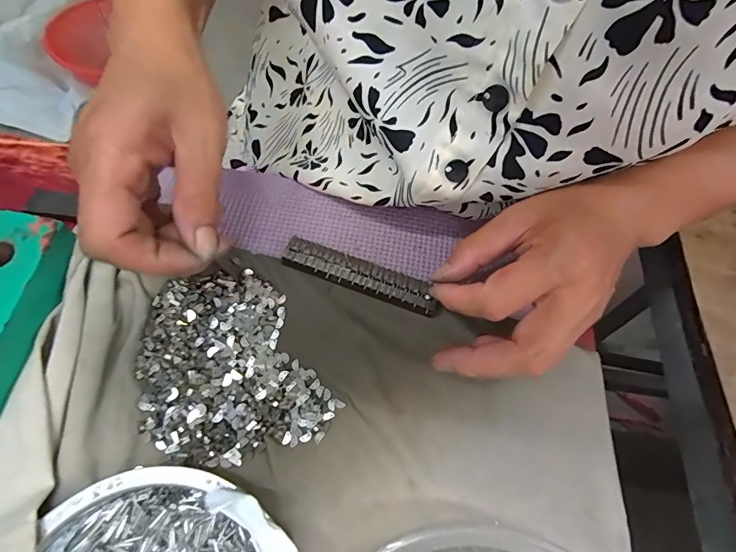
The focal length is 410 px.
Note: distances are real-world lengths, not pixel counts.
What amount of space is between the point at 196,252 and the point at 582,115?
0.184 m

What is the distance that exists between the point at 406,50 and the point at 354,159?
0.281ft

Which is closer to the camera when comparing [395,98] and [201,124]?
[201,124]

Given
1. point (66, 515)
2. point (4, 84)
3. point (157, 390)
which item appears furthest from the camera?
point (4, 84)

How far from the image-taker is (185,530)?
184 millimetres

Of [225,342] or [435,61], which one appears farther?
[225,342]

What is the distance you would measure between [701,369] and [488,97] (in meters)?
0.201

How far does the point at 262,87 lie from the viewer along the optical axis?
0.353 meters

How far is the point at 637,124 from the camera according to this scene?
0.597ft

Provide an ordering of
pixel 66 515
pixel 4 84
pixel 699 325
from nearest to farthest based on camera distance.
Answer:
pixel 66 515
pixel 699 325
pixel 4 84

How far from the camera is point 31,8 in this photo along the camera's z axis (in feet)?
4.334

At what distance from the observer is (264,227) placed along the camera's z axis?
276 mm

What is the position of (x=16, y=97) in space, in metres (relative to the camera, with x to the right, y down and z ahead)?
(-0.982, -0.499, 1.130)

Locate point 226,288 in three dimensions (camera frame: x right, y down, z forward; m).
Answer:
(-0.084, 0.008, 0.242)

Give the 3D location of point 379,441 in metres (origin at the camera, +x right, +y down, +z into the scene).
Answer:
(0.006, 0.088, 0.220)

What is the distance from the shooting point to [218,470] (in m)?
0.203

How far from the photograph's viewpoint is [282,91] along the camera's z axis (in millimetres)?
344

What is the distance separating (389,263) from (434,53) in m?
0.125

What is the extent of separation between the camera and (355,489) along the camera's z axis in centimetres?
20.7

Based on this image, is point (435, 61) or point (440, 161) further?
point (440, 161)

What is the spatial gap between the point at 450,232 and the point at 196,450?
0.204 m

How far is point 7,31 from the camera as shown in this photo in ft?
3.954

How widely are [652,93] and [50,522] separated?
0.302m
